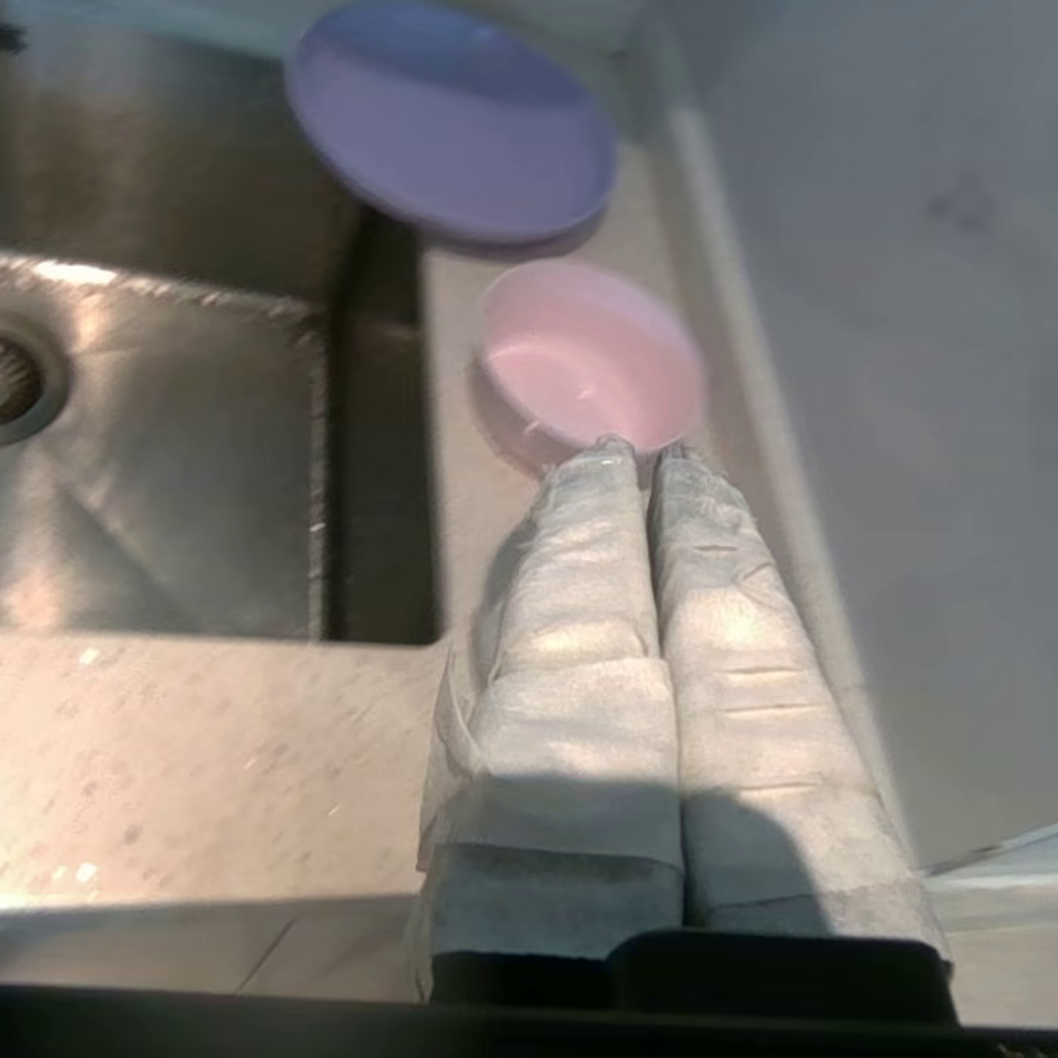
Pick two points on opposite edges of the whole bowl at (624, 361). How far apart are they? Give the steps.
True size ≈ 12.4 cm
Edge pixels: (479, 338), (704, 374)
Apparent size = √((704 - 479)² + (374 - 338)²) = 228 px
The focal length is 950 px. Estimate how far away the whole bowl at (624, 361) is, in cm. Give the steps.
Distance = focal length × true size / apparent size = 950 × 12.4 / 228 = 51.7 cm
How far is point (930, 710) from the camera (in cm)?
38.7
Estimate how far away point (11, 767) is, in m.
0.32
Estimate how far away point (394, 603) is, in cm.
50.2
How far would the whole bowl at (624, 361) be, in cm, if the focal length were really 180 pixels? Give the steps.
Distance = focal length × true size / apparent size = 180 × 12.4 / 228 = 9.8 cm
